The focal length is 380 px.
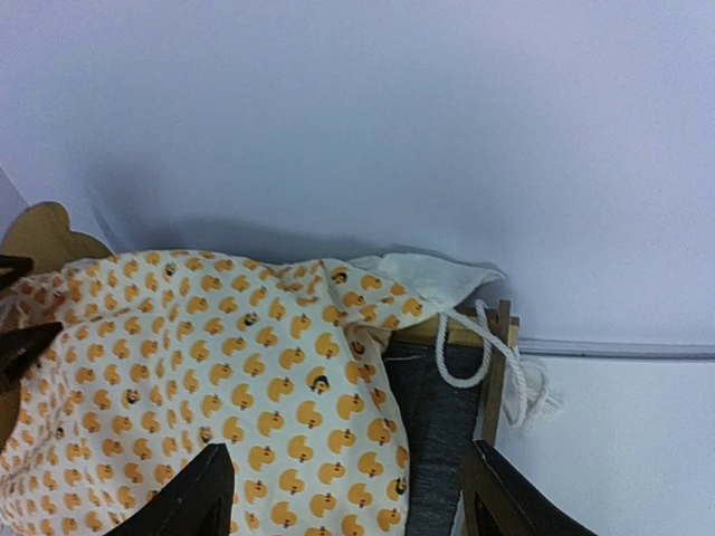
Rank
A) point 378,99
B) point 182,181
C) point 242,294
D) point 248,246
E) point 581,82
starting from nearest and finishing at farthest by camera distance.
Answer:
point 581,82 < point 378,99 < point 242,294 < point 182,181 < point 248,246

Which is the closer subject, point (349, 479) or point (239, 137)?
point (349, 479)

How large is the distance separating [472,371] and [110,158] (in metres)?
0.40

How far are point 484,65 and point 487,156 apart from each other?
6.6 cm

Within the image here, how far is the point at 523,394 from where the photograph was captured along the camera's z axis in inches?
12.11

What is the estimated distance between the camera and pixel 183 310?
0.28m

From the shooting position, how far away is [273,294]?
0.27 meters

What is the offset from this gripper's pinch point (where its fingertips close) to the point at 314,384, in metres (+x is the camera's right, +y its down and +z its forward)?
(-0.021, 0.018, 0.132)

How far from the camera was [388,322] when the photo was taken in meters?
0.27

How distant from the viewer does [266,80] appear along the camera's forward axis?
0.23 meters

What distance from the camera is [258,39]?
0.688 feet

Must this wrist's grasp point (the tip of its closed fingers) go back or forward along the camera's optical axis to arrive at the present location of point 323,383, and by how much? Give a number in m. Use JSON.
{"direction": "forward", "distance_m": 0.132}

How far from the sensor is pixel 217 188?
0.33 metres

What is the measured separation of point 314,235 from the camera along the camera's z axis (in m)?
0.35

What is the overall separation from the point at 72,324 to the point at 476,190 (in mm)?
366

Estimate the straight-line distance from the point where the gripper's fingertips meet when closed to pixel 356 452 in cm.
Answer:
12.2

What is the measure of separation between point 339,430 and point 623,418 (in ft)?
0.94

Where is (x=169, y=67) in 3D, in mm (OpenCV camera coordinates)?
(-134, -150, 237)

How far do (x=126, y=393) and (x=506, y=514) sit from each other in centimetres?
28.1

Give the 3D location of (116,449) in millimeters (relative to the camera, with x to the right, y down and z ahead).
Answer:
(-171, 133, 225)

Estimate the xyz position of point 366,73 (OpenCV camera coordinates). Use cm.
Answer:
(1.1, -12.0, 21.4)

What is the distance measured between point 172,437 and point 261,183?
0.697ft

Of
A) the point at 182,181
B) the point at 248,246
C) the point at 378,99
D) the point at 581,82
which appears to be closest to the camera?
the point at 581,82

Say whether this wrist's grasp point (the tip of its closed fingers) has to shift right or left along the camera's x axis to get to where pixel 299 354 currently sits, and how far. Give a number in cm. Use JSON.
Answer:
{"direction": "left", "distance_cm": 3.1}

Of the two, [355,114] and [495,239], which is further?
[495,239]

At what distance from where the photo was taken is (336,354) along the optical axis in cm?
23.5

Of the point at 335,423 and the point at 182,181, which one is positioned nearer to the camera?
the point at 335,423
